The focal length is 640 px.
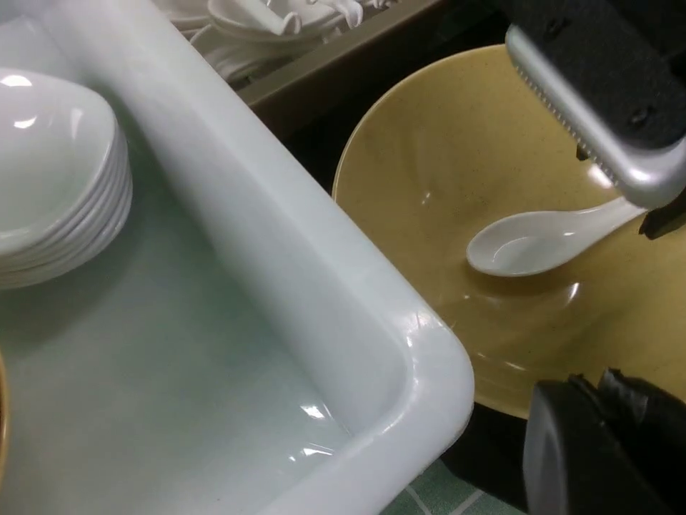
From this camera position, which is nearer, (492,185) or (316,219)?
(316,219)

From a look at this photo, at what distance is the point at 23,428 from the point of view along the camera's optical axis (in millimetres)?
366

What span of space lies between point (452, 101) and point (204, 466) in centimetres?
25.2

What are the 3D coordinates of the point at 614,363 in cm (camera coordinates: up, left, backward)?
(-5.5, -14.0, -33.4)

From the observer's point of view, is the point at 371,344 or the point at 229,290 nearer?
the point at 371,344

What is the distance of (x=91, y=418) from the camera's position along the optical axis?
366 millimetres

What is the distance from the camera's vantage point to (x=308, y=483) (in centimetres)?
20.9

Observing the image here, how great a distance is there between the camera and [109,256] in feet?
1.368

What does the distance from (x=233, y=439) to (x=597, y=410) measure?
0.284m

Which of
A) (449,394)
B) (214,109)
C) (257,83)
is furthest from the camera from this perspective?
(257,83)

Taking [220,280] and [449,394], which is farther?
[220,280]

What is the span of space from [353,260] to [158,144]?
18.2 centimetres

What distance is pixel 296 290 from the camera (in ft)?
0.981

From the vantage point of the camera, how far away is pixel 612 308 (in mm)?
364

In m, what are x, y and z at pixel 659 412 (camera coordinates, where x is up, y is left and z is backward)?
(-0.023, -0.048, -0.098)

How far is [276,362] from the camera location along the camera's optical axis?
376mm

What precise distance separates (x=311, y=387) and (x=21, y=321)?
0.185 m

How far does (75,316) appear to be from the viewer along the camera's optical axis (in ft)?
1.306

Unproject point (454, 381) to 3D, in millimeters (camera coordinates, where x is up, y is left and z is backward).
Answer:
(-43, -39, -225)

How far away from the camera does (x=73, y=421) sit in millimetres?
366

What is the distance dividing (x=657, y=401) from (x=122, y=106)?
37.9cm

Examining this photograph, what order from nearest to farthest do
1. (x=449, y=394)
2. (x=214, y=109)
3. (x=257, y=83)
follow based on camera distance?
(x=449, y=394), (x=214, y=109), (x=257, y=83)

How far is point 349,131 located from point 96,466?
26.8 centimetres
